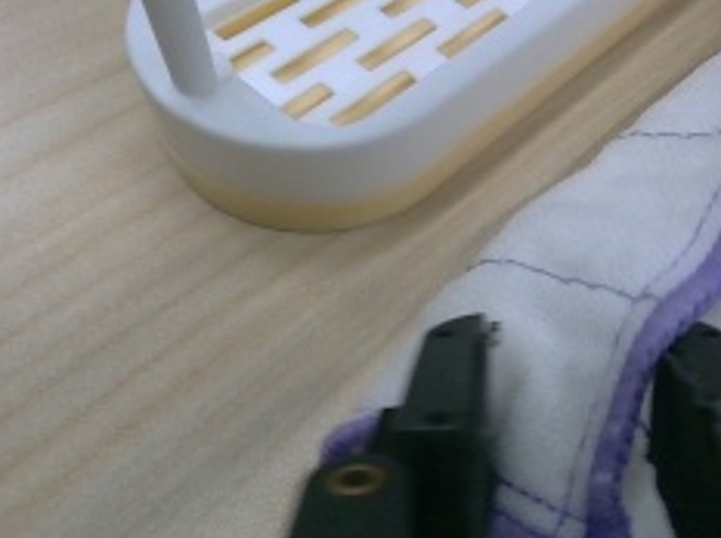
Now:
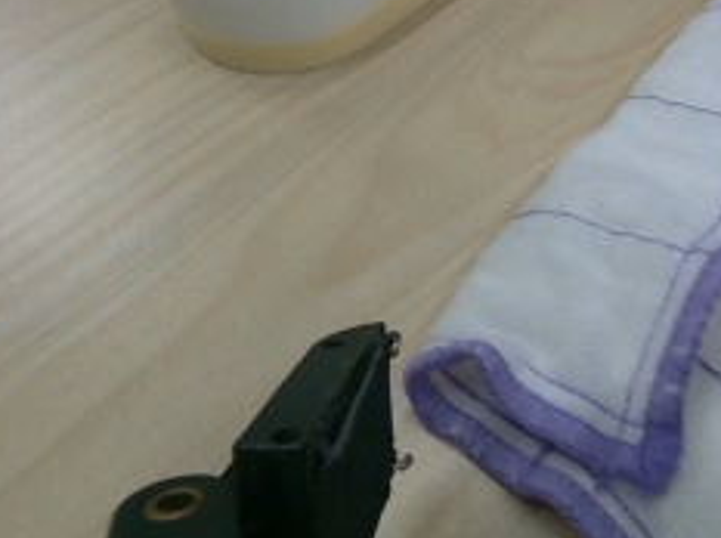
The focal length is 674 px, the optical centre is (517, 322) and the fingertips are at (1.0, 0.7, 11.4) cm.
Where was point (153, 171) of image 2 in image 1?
[128, 379]
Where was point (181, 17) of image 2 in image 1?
[170, 145]
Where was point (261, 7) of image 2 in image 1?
[295, 165]
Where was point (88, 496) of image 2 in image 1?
out of view
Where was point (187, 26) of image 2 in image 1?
[179, 159]
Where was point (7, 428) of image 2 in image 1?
out of view
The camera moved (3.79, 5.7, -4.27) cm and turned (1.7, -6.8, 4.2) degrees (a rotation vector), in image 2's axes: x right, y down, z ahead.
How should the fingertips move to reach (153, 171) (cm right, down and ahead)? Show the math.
Match in image 1: (128, 379)
Lens distortion: small
Without the rotation = (128, 379) rotated by (-1.7, 6.8, -4.2) degrees = (233, 419)
Disparity in y = 419 − 171 = 248 px
Pixels from centre = 419 − 322 = 97 px
Depth = (focal length × move down − pixels from centre × move ahead) ÷ disparity = (674 × 5.7 − 97 × (-4.27)) ÷ 248 = (3841.8 − (-414.19)) ÷ 248 = 4255.99 ÷ 248 = 17.2 cm
Right of the camera = (x − centre x) × depth ÷ focal length = (153 − 517) × 17.2 ÷ 674 = -9.3 cm
Down from the camera = (y − centre y) × depth ÷ focal length = (171 − 322) × 17.2 ÷ 674 = -3.9 cm
From the fingertips = (right, down, depth) − fingertips = (-9.3, -3.9, 17.2) − (1.0, 0.7, 11.4) = (-10.3, -4.6, 5.8) cm
Between the fingers? no
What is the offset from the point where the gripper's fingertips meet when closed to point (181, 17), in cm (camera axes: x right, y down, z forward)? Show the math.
Match in image 1: (170, 145)
Lens distortion: small
Without the rotation = (170, 145) rotated by (-1.7, 6.8, -4.2) degrees = (257, 196)
Disparity in y = 196 − 17 = 179 px
Pixels from centre = 196 − 322 = -126 px
Depth = (focal length × move down − pixels from centre × move ahead) ÷ disparity = (674 × 5.7 − (-126) × (-4.27)) ÷ 179 = (3841.8 − 538.02) ÷ 179 = 3303.78 ÷ 179 = 18.5 cm
Right of the camera = (x − centre x) × depth ÷ focal length = (181 − 517) × 18.5 ÷ 674 = -9.2 cm
Down from the camera = (y − centre y) × depth ÷ focal length = (17 − 322) × 18.5 ÷ 674 = -8.4 cm
From the fingertips = (right, down, depth) − fingertips = (-9.2, -8.4, 18.5) − (1.0, 0.7, 11.4) = (-10.2, -9.1, 7.1) cm
Between the fingers? no
